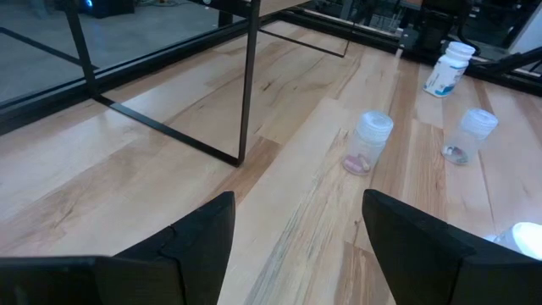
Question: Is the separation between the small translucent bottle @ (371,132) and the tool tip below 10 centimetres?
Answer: no

